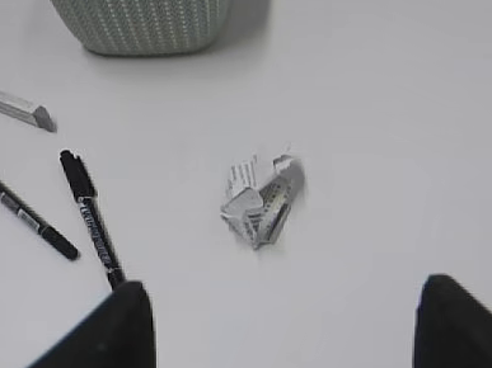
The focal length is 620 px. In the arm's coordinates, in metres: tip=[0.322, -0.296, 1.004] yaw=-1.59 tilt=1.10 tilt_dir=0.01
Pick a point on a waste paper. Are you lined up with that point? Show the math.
Waste paper: pixel (261, 201)
Where the gripper would land if lowered straight down: below the image
Error right in the image ≈ -0.023 m
Error up in the image ≈ 0.190 m
Image right, in the arm's axes = (cos(yaw), sin(yaw)) = (cos(-1.59), sin(-1.59)) = (-0.019, -1.000)
Image up, in the arm's axes = (-sin(yaw), cos(yaw)) = (1.000, -0.019)
Move = error right · image right + error up · image up = -0.023 · (-0.019, -1.000) + 0.190 · (1.000, -0.019) = (0.190, 0.019) m
New position = tip + move = (0.322, -0.296) + (0.190, 0.019) = (0.512, -0.277) m
Length of the move = √(0.190² + 0.019²) = 0.191 m
Lined up (within 0.02 m)? 0.191 ≥ 0.02, so no
